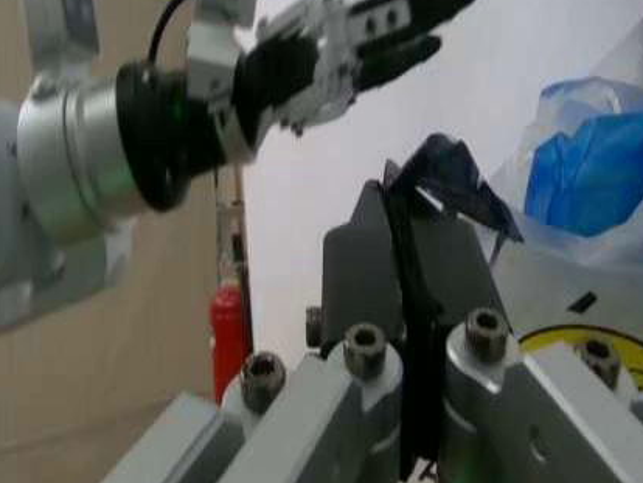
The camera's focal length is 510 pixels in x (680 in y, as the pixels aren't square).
> What's the range from the camera to the point at [258, 280]?
A. 56 centimeters B. 94 centimeters
B
> camera to the point at [448, 283] distance pls
A. 22 centimeters B. 11 centimeters C. 5 centimeters D. 3 centimeters
B
> camera distance: the point at [384, 253] less than the point at [14, 126]?
A. Yes B. No
A
> The point at [64, 325] is how far from the camera?
A. 403 centimeters B. 106 centimeters C. 206 centimeters
C
